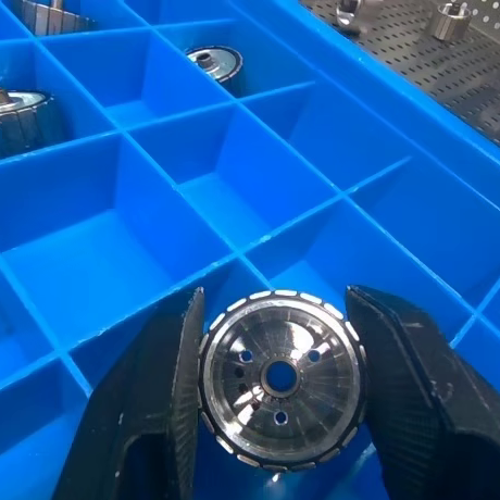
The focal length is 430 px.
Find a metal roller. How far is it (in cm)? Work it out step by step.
Pixel: (283, 377)
Edge pixels: (277, 291), (287, 469)
Apparent span = √((287 - 277)² + (469 - 291)²) = 178 px
True span ≈ 3.6 cm
Distance from the camera = focal length · true span / apparent span = 430 · 3.6 / 178 = 8.7 cm
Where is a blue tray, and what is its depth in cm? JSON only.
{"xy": [285, 196], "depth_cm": 16.6}
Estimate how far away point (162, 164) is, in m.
0.16
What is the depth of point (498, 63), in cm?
48.6
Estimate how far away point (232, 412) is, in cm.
8.7
